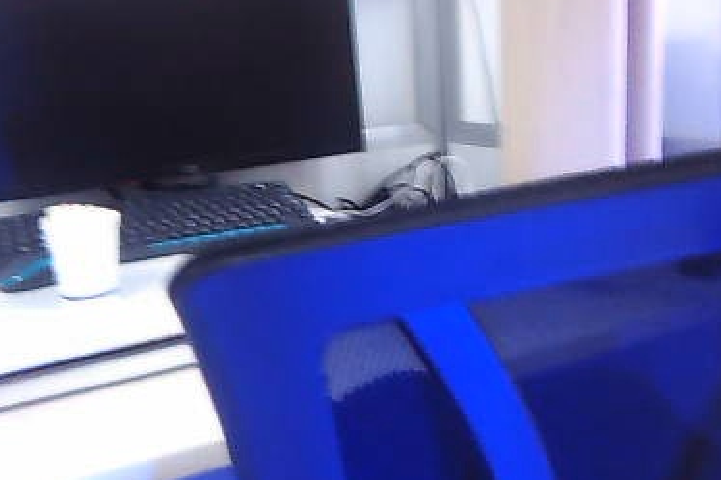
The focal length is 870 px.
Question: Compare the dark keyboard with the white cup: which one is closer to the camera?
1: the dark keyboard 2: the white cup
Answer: 2: the white cup

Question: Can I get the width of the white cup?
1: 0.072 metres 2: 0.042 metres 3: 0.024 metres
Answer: 1: 0.072 metres

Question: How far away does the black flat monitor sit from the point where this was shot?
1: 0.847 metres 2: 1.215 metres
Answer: 2: 1.215 metres

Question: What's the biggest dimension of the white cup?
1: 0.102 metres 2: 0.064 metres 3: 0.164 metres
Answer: 1: 0.102 metres

